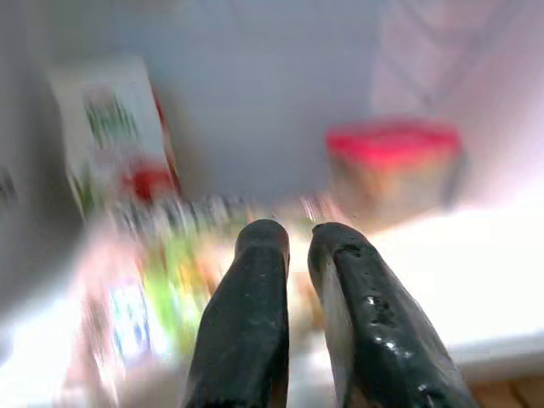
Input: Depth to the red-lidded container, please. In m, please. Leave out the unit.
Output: 0.272
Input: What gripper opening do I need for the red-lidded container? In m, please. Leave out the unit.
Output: 0.103
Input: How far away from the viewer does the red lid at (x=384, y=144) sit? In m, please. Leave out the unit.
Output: 0.282
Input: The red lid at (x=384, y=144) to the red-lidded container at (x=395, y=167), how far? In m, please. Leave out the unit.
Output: 0.024
